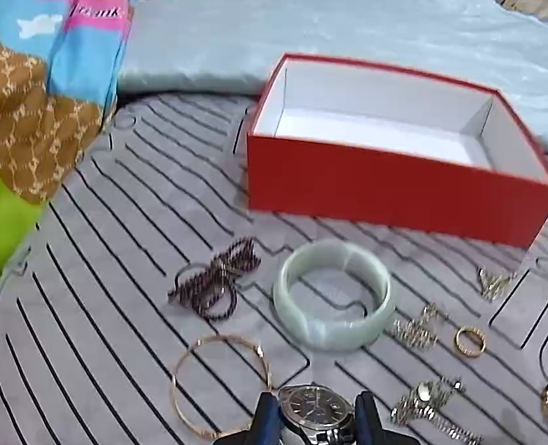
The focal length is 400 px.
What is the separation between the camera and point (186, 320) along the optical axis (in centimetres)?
22.9

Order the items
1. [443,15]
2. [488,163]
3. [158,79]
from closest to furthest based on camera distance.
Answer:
[488,163]
[158,79]
[443,15]

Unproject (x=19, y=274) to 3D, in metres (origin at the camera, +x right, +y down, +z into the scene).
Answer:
(-0.185, 0.028, 0.248)

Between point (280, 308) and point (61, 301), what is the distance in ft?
0.473

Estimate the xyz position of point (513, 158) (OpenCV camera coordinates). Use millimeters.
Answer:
(219, -69, 325)

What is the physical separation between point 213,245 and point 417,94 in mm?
272

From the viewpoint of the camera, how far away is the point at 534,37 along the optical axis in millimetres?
792

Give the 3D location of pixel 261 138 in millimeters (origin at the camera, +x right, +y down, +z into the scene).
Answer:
(-9, -55, 258)

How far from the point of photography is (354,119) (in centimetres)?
41.4

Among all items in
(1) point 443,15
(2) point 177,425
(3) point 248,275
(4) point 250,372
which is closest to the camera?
(2) point 177,425

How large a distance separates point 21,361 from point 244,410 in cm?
14.3

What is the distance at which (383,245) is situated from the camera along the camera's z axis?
0.905ft

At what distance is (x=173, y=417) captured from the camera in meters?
0.185

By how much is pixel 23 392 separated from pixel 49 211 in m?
0.159

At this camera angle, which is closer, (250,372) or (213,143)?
(250,372)

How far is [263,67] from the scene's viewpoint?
0.429m

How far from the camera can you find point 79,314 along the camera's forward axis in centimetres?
22.8

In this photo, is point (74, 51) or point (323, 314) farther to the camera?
point (74, 51)

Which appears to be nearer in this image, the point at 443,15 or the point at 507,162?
the point at 507,162

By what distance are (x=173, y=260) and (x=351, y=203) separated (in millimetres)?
129

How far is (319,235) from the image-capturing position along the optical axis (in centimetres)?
28.2

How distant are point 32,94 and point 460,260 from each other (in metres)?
0.459

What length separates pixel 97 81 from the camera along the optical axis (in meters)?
0.428
